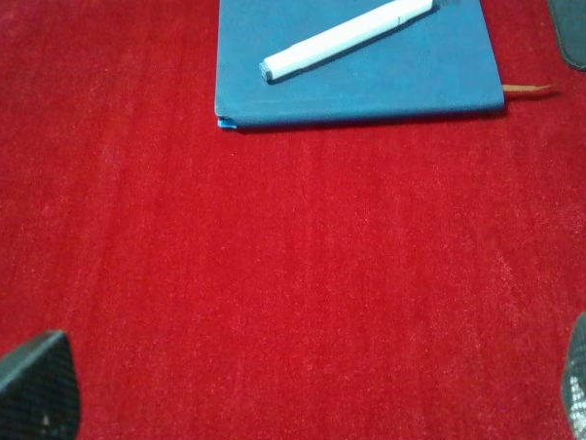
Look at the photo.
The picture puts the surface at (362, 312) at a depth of 14.4 inches.
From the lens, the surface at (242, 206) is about 16.1 inches away.
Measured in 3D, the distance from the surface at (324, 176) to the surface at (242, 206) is 2.4 inches.
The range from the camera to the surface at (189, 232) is 15.8 inches.
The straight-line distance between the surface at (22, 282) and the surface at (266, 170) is 7.0 inches.
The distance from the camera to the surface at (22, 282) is 15.4 inches.
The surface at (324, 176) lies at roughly 16.4 inches from the camera.
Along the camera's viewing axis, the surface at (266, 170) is 16.7 inches out.
